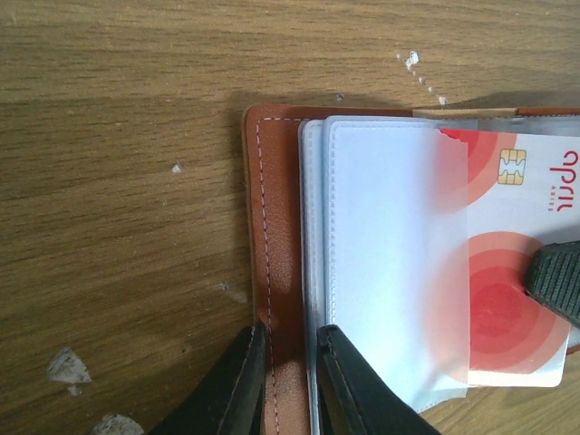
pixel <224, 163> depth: 89 millimeters.
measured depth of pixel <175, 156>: 84 millimeters.
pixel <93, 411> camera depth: 81 millimeters.
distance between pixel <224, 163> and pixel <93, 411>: 66 millimeters.
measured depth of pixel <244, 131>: 90 millimeters.
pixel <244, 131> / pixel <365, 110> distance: 40 millimeters.
